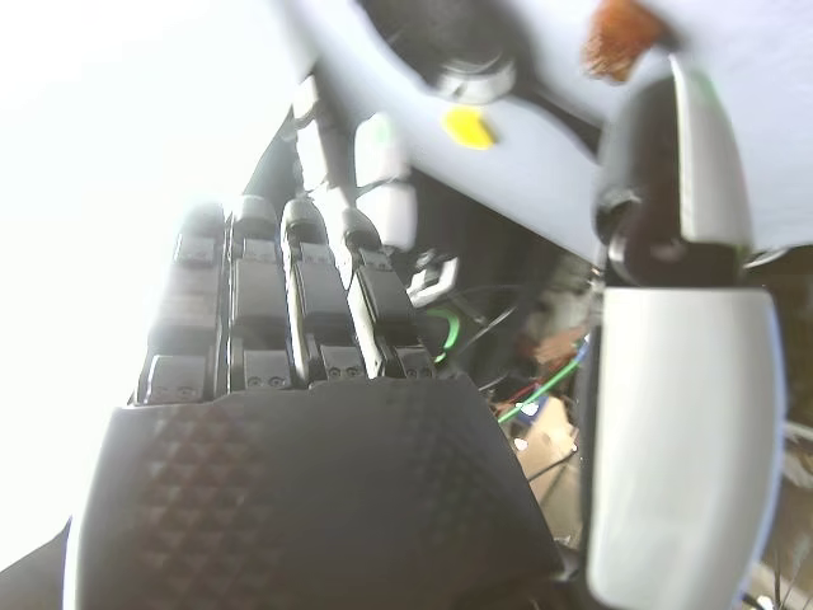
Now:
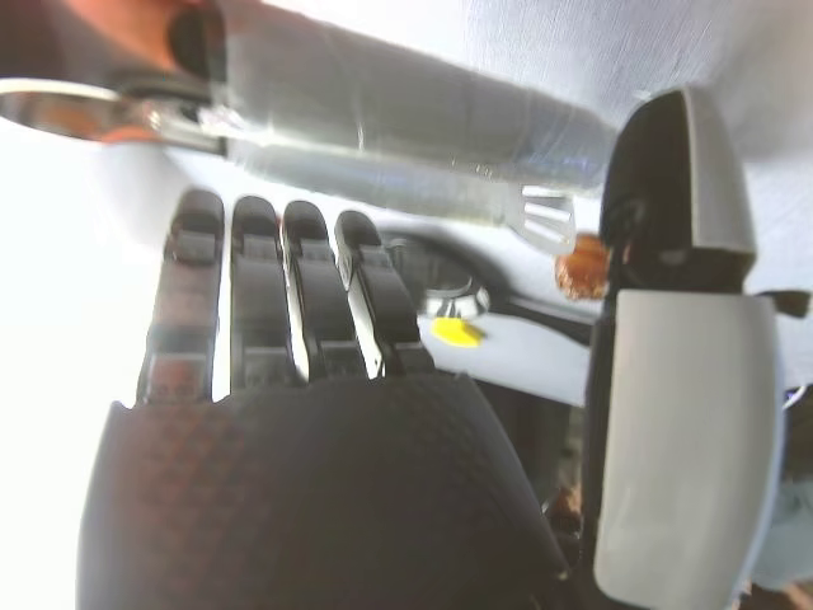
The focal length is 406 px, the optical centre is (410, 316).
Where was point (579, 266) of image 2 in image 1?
[610, 30]
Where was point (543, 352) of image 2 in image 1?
[553, 169]
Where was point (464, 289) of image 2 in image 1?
[491, 61]
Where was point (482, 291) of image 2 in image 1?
[508, 66]
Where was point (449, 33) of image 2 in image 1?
out of view
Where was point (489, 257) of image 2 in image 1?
[525, 21]
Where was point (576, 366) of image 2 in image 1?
[581, 192]
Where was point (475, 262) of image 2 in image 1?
[509, 27]
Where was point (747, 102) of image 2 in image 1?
out of view
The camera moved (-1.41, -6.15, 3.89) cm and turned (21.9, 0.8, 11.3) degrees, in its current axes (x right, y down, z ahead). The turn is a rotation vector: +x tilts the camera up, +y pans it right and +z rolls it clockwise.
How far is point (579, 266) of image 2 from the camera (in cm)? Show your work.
Same point in image 1: (610, 30)
Lens distortion: too large to triangulate
Estimated depth: about 24.5 cm
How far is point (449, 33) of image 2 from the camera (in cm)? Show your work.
Same point in image 1: out of view, so can't triangulate
Estimated depth: about 16.8 cm
